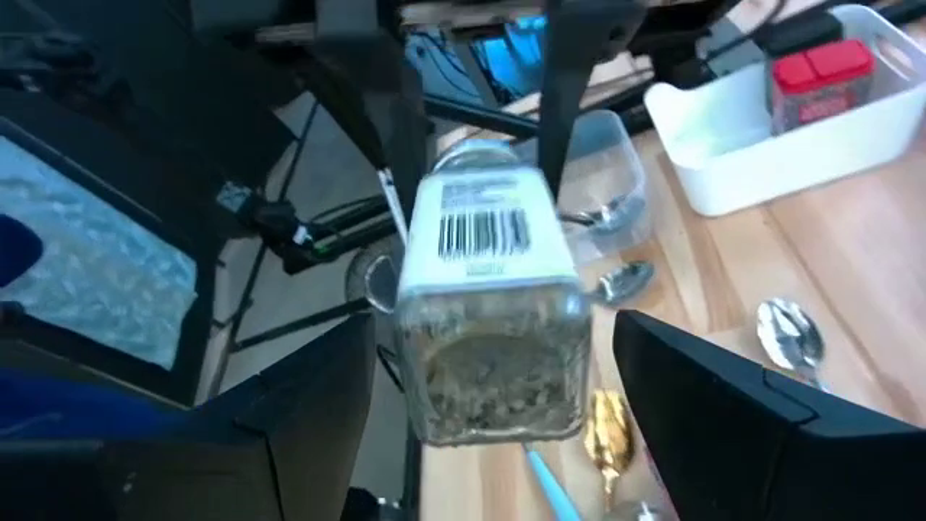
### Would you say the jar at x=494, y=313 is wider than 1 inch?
Yes.

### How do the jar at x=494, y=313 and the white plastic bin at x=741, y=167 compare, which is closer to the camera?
The jar.

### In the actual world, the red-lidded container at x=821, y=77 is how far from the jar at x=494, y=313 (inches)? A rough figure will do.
17 inches.

